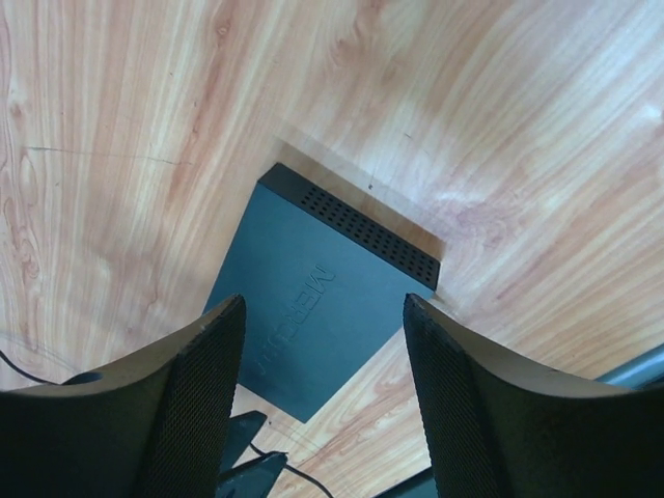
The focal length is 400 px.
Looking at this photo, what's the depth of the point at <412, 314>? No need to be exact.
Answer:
I'd say 0.14 m.
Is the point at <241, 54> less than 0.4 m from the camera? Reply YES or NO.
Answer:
YES
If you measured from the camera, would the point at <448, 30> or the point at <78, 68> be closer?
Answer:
I'd say the point at <448, 30>.
